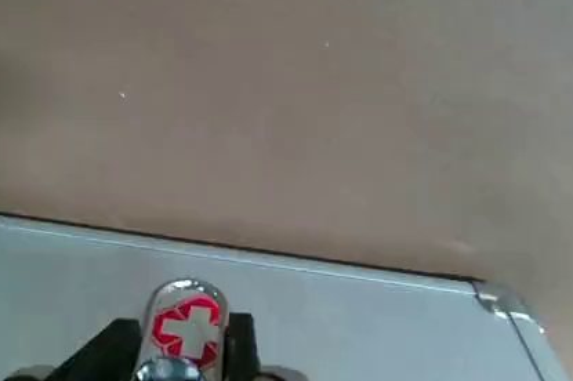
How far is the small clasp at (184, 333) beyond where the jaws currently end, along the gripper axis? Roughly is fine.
~1 cm
